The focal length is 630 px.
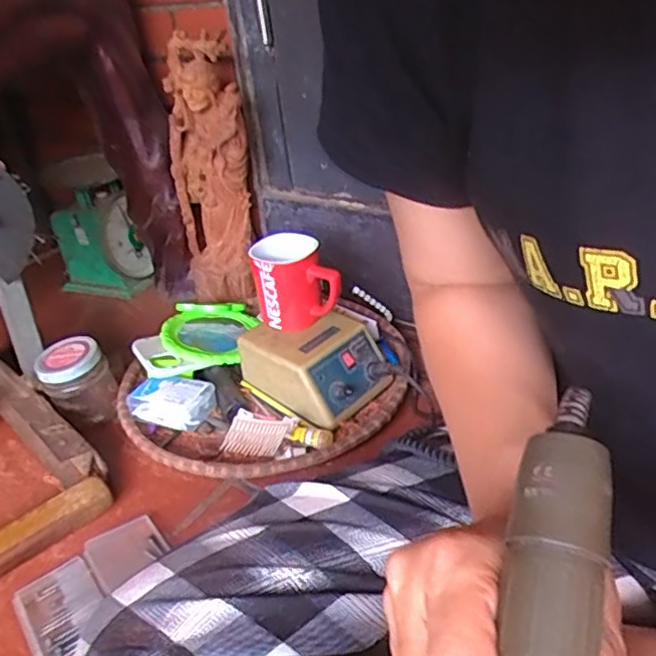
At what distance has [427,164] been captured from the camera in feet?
0.90

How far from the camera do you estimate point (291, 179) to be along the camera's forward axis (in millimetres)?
862

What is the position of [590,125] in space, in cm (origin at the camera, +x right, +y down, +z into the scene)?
(8.4, -6.5, 20.1)

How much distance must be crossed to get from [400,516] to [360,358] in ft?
1.06

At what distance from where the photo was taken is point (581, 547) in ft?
0.58

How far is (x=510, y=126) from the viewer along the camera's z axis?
0.22 metres

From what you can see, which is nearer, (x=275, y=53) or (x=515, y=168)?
(x=515, y=168)

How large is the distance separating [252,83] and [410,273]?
1.736ft

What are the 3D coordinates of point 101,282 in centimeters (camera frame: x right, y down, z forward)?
(-36.4, -7.3, 100.7)

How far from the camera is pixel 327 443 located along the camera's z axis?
25.30 inches

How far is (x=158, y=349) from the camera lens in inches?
29.22

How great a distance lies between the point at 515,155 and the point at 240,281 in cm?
66.9

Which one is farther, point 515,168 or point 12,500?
point 12,500

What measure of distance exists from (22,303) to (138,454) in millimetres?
205

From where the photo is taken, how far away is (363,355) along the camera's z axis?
70.7 cm

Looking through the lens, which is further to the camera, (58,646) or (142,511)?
(142,511)

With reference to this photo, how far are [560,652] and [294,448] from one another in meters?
0.48

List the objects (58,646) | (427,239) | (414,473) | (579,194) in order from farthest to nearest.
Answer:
(58,646) → (414,473) → (427,239) → (579,194)

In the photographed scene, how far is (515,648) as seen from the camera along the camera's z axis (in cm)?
16.8

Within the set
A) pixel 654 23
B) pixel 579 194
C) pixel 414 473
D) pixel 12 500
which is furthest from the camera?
pixel 12 500

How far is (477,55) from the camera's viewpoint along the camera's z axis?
219mm

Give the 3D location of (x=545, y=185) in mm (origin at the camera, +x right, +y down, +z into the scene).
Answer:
(77, -51, 221)

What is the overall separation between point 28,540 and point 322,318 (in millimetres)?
367
